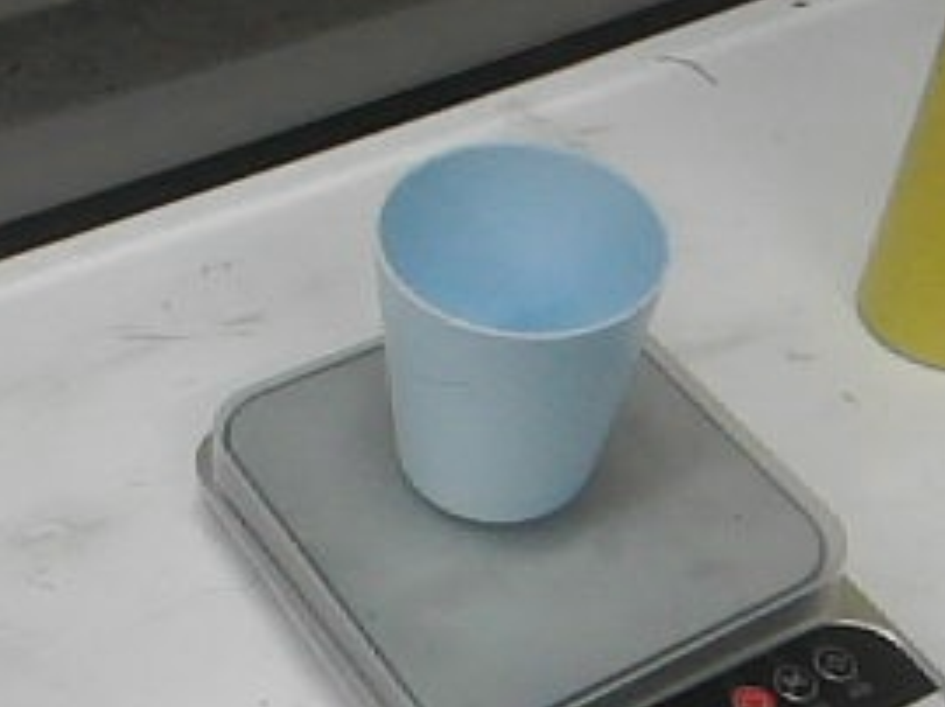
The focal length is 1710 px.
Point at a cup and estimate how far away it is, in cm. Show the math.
Pixel: (519, 253)
Opposite edges: (523, 145), (523, 519)
Size in the image = 519 - 145 = 374 px
Real size: about 10.0 cm
Depth = focal length * real size / size in the image = 1710 * 10.0 / 374 = 45.7 cm
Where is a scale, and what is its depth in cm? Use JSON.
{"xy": [631, 687], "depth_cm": 45.3}
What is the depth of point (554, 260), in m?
0.467
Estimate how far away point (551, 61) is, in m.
0.700
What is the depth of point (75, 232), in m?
0.629
